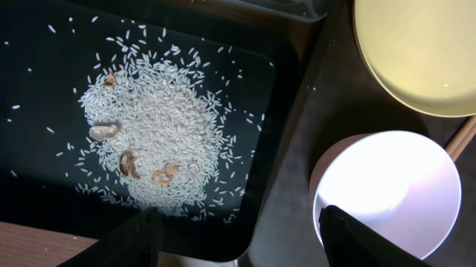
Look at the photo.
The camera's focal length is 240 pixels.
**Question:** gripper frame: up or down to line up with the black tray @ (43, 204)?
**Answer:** Shift down.

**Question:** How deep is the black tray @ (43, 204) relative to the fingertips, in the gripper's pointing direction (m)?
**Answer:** Approximately 0.089 m.

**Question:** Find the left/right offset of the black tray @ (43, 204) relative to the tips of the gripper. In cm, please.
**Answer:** 17.1 cm to the left, more or less.

